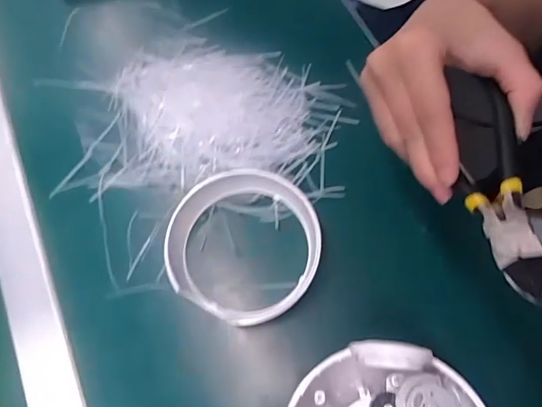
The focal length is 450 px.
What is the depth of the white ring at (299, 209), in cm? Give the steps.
Edge pixels: (163, 247), (322, 247)
Real size ~ 12.5 cm
Apparent size = 322 - 163 = 159 px
Depth = focal length * real size / apparent size = 450 * 12.5 / 159 = 35.4 cm
